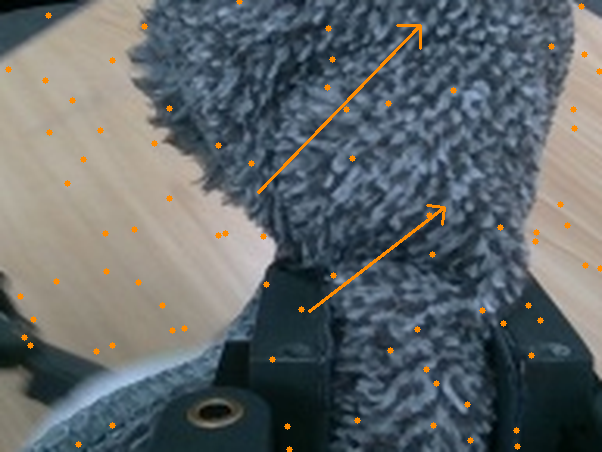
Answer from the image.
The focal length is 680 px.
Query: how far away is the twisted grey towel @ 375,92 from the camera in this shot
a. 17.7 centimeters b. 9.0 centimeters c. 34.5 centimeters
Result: b.
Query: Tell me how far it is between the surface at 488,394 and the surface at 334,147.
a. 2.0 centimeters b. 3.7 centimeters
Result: b.
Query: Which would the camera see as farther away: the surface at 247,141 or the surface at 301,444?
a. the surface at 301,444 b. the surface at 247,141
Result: b.
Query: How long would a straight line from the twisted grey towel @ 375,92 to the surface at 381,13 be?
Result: 1.0 centimeters
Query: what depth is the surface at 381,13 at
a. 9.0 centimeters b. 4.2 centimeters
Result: a.
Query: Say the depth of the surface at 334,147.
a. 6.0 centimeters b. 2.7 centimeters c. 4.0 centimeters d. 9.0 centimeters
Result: d.
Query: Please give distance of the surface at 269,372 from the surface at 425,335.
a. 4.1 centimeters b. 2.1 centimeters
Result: b.
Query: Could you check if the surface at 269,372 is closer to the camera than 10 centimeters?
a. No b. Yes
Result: b.
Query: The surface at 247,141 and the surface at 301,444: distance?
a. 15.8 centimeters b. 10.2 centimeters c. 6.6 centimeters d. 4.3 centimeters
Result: d.
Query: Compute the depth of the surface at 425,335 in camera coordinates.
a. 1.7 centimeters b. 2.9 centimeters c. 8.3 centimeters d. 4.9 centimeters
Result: c.
